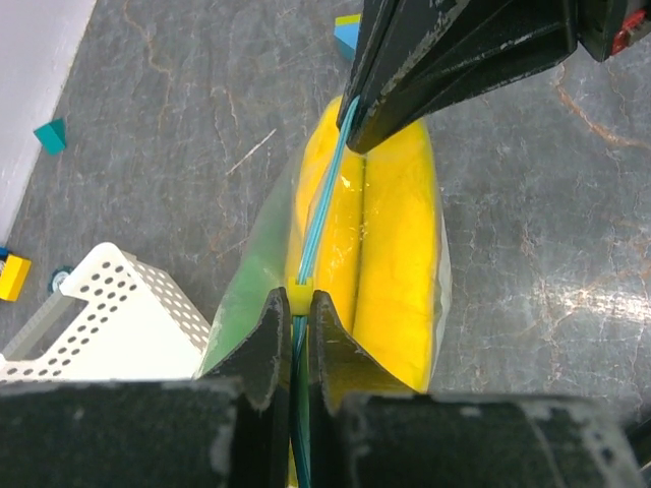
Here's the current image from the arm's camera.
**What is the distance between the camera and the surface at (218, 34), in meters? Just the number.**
0.510

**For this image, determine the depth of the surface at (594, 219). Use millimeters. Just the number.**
341

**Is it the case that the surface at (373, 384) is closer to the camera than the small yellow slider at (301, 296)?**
yep

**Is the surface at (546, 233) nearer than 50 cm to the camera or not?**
yep

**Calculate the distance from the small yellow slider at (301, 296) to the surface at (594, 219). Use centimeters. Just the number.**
30.0

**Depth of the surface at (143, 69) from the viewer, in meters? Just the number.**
0.532

